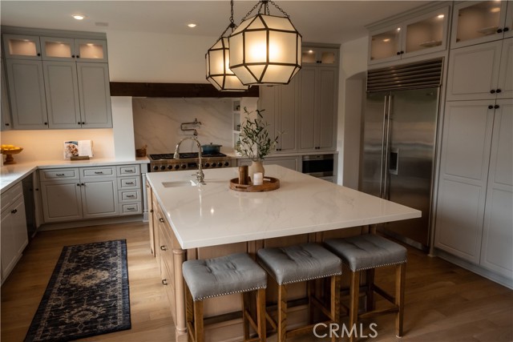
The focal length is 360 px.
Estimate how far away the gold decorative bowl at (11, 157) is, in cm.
465.0
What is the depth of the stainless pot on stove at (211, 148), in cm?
537.1
